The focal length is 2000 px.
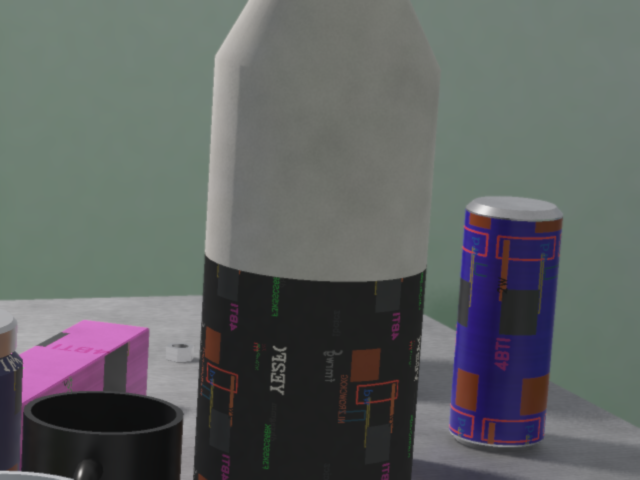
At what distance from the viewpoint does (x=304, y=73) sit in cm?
73.6

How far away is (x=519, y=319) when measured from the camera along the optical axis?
1073 mm

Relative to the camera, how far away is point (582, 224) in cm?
372.8

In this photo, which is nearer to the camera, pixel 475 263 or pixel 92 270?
pixel 475 263

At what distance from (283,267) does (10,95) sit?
2.87 m

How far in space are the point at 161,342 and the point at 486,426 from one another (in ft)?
0.93

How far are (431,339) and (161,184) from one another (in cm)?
231.1

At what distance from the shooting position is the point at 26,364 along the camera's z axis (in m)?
1.04

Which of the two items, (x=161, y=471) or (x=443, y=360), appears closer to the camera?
(x=161, y=471)

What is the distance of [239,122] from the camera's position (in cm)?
75.2

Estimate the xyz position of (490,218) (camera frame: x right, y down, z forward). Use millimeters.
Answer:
(91, -11, 1068)

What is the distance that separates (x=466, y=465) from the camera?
106.2 cm

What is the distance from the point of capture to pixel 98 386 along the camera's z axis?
106.8cm

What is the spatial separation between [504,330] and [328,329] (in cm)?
33.6

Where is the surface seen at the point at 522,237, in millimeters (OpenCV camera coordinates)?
(108, -1, 1065)

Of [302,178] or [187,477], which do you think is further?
[187,477]

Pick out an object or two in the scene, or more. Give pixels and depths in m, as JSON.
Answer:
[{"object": "nut", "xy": [179, 352], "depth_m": 1.239}]

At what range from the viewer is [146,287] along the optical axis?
11.987 feet
